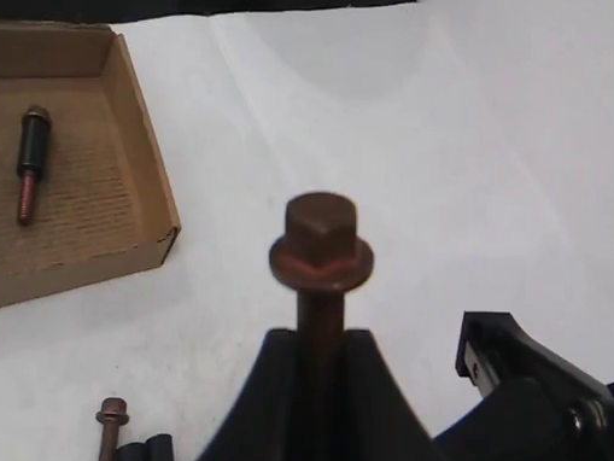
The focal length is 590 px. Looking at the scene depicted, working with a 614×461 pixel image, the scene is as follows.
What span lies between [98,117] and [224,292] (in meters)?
0.14

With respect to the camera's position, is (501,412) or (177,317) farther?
(177,317)

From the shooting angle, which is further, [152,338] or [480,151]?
[480,151]

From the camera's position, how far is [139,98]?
0.37 metres

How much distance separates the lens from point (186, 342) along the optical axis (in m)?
0.36

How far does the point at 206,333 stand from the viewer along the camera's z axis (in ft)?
1.21

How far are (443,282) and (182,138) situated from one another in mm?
218

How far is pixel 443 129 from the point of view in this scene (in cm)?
52.6

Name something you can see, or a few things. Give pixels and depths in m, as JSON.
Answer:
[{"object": "bolt", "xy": [322, 240], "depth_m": 0.097}]

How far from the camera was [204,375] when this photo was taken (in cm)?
35.7

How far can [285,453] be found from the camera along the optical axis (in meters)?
0.09

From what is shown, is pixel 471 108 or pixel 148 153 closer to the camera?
pixel 148 153

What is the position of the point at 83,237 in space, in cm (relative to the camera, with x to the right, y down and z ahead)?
(-13.1, 0.4, 35.5)

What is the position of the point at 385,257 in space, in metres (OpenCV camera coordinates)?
(0.058, 0.020, 0.438)

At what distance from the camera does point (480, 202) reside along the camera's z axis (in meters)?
0.50

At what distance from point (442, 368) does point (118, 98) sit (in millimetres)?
283

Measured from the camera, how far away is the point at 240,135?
0.44 meters

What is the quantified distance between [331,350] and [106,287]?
0.904 ft
